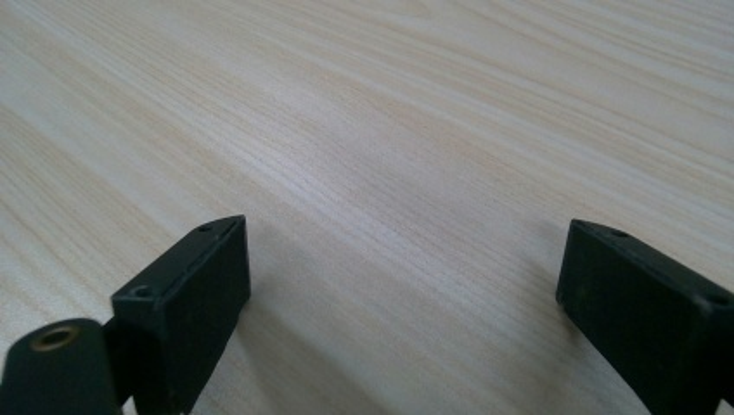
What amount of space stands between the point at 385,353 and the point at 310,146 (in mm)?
69

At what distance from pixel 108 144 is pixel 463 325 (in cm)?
12.7

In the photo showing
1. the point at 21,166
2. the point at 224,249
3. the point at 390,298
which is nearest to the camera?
the point at 224,249

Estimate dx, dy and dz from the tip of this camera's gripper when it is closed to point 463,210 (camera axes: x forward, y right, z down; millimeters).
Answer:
(1, 20, -6)

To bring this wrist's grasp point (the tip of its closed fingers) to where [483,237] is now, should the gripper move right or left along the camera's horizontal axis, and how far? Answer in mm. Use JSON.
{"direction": "right", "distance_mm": 25}

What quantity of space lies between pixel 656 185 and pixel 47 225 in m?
0.19

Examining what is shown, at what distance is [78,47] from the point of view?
5.85 inches

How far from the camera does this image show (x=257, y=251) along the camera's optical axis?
107 mm

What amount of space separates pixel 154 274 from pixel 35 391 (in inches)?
0.79

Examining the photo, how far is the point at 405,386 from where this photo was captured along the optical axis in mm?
90

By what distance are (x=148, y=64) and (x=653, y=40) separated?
20.0cm

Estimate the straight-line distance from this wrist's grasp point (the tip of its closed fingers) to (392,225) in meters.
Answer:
0.002

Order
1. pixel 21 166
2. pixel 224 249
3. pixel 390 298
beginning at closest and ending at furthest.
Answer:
1. pixel 224 249
2. pixel 390 298
3. pixel 21 166

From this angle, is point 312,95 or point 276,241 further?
point 312,95

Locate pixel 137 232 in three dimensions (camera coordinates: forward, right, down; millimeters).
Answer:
(110, -67, 7)

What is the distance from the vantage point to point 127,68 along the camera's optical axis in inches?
5.63

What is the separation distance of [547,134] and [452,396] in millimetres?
90

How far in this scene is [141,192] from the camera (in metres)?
0.12

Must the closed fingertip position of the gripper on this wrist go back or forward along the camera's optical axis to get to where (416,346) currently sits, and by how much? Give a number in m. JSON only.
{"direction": "back", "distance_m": 0.018}

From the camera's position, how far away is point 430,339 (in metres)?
0.10

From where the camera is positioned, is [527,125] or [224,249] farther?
[527,125]

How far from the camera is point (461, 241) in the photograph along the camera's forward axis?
10.9 centimetres

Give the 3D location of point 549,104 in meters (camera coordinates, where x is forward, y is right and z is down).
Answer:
(0.134, 0.066, -0.037)

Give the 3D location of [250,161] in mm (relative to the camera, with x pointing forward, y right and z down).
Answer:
(122, -38, -15)

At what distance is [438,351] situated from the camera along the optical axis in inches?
3.70

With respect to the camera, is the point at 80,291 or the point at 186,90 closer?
the point at 80,291

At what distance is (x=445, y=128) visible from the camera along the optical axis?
128 millimetres
